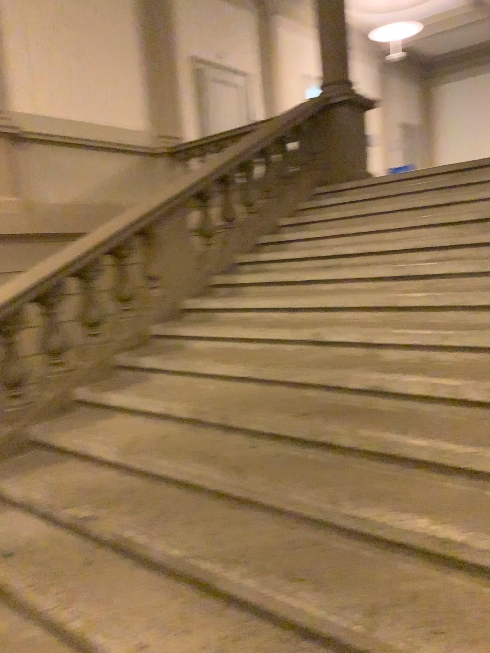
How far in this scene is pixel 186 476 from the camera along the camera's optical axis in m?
2.33

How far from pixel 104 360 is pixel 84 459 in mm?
993

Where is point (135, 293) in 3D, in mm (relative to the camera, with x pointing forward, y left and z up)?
(3975, 797, 191)

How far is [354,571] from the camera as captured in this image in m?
1.74

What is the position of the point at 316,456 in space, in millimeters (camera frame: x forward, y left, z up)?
(2256, -302, -572)

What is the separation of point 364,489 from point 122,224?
2565 millimetres

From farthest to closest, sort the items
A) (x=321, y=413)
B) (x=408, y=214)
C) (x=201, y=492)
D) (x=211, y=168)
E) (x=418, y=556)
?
(x=211, y=168), (x=408, y=214), (x=321, y=413), (x=201, y=492), (x=418, y=556)

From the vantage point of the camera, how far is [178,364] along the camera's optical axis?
10.8 feet

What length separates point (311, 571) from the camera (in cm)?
177

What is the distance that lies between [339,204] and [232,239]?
3.26 feet

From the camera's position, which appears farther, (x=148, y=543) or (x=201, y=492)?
(x=201, y=492)

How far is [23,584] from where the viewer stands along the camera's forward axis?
2.10 meters

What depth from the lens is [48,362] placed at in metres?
3.48

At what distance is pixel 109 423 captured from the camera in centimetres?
296

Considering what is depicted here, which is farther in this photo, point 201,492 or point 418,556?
point 201,492

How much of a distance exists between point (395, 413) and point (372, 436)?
0.60 ft

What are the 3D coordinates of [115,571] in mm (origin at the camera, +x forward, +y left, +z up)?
(2096, 499, -975)

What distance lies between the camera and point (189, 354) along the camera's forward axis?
3379mm

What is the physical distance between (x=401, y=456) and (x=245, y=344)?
4.52 ft

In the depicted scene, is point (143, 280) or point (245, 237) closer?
point (143, 280)

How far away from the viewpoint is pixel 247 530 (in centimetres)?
204

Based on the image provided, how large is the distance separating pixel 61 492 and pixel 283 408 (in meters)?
1.12

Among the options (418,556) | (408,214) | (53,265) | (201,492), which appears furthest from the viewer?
(408,214)
